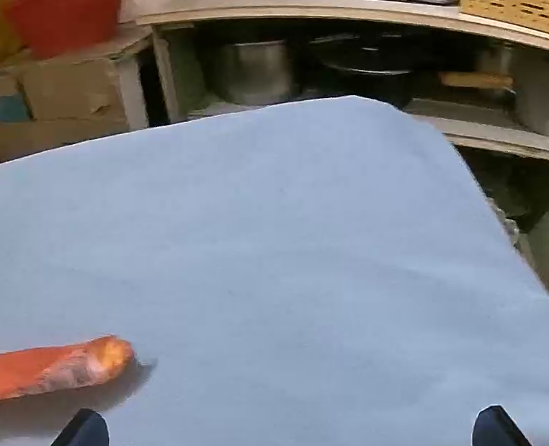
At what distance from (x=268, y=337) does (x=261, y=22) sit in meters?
0.665

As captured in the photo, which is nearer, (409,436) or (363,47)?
(409,436)

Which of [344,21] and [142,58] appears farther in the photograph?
[344,21]

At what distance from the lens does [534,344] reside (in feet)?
0.589

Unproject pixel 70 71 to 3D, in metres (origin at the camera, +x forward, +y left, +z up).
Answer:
(0.578, 0.294, 0.230)

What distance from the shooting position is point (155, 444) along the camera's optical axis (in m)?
0.158

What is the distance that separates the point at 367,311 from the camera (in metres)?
0.208

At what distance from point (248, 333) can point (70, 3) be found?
2.092 feet

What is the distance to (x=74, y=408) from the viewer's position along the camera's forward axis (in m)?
0.173

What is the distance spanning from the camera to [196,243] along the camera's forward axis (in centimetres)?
25.8

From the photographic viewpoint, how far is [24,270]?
0.825 feet

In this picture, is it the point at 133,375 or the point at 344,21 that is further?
the point at 344,21

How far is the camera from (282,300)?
217mm

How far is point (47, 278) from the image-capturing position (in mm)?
244

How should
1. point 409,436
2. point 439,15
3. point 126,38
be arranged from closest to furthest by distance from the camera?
point 409,436 < point 439,15 < point 126,38

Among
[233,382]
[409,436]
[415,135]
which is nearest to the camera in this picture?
[409,436]

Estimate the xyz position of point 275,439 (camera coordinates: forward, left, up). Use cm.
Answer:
(15.8, 0.0, -8.3)

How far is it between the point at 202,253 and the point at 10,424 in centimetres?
13.9

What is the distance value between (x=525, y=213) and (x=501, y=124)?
0.896ft

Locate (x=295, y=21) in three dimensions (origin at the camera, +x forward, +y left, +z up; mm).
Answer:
(728, -35, 356)

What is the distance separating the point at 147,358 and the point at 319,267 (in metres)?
0.100

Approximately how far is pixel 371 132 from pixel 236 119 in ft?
0.383

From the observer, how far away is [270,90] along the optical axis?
2.530ft
